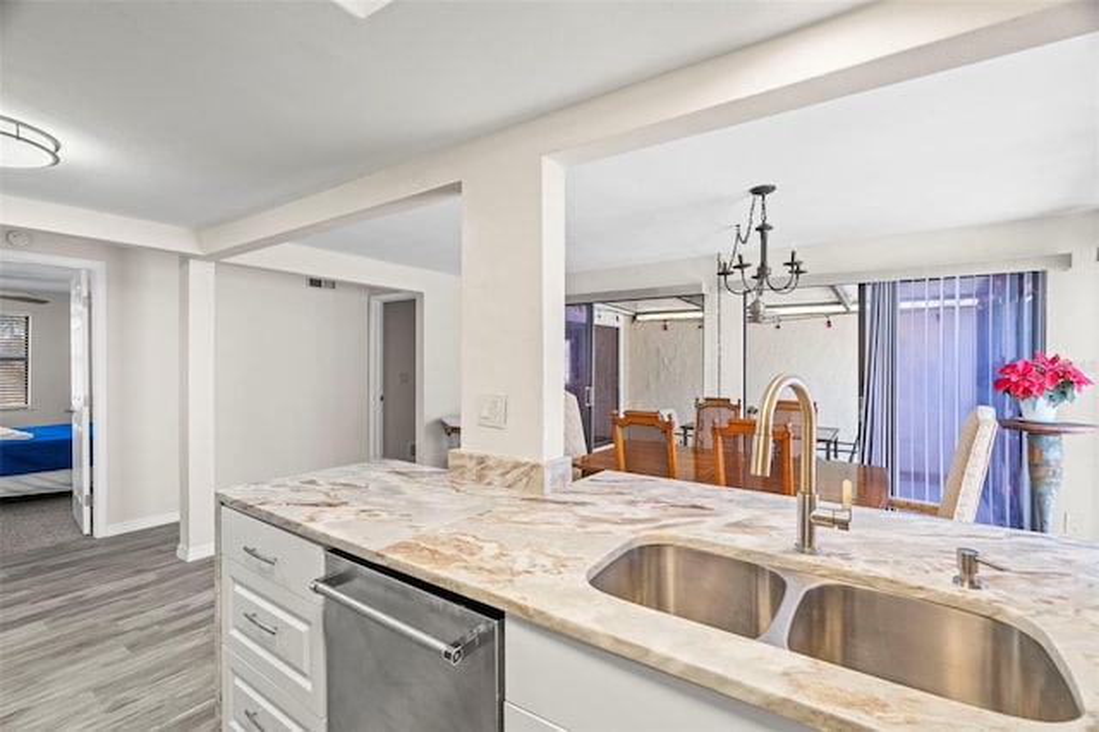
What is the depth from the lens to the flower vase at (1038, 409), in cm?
291.2
